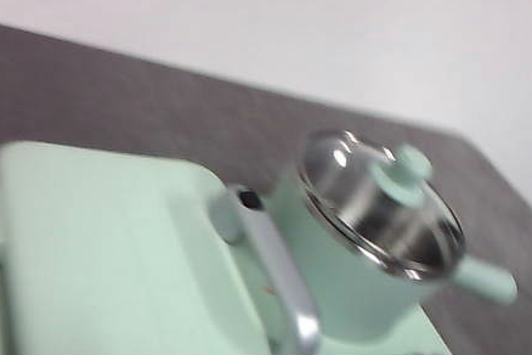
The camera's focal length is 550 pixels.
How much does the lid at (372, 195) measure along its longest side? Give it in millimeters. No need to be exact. 148
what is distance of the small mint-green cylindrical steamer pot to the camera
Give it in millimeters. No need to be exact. 371
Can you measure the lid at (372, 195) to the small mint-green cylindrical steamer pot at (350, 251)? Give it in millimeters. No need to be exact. 61
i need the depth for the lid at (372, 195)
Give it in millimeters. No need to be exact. 411
